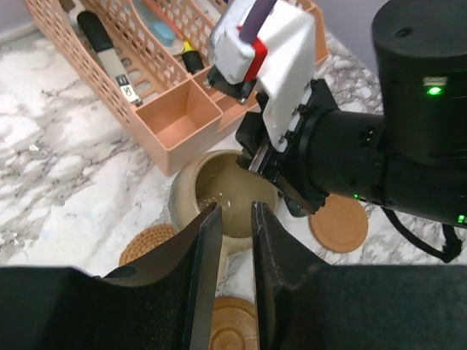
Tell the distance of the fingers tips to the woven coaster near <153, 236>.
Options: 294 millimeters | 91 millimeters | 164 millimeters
294 millimeters
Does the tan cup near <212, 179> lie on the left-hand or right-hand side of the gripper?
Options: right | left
left
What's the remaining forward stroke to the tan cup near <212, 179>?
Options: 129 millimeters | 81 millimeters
129 millimeters
